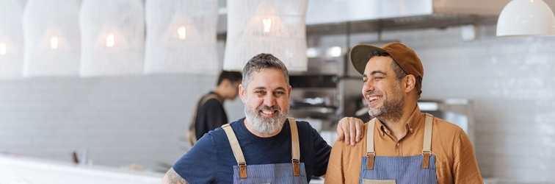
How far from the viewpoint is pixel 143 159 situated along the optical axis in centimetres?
830

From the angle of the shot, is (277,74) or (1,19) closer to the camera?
(277,74)

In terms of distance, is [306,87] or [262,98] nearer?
[262,98]

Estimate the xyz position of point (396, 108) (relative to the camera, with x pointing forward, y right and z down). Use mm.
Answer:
(2781, 426, 59)

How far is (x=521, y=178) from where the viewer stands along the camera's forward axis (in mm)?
6379

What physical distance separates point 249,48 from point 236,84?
1.81m

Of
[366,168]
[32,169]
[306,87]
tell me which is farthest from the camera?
[306,87]

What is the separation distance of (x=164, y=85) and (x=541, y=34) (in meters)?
5.38

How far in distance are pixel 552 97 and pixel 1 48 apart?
4221 mm

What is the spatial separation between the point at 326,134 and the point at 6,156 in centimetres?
272

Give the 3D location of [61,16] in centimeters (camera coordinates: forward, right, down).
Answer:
(504, -141, -49)

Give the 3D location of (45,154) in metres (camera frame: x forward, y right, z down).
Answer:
(7.59, -2.28, 0.61)

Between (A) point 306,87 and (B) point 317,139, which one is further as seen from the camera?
(A) point 306,87

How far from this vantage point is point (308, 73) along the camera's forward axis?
727 centimetres

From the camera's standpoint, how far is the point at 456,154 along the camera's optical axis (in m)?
2.69

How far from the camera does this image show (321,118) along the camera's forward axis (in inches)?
284

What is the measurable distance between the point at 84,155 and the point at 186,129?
2.62 metres

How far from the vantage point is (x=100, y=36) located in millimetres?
4734

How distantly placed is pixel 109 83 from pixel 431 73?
3.28 metres

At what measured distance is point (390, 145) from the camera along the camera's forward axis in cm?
278

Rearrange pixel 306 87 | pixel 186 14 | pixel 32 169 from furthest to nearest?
pixel 306 87, pixel 32 169, pixel 186 14

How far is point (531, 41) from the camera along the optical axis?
618 centimetres

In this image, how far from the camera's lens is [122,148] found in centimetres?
815
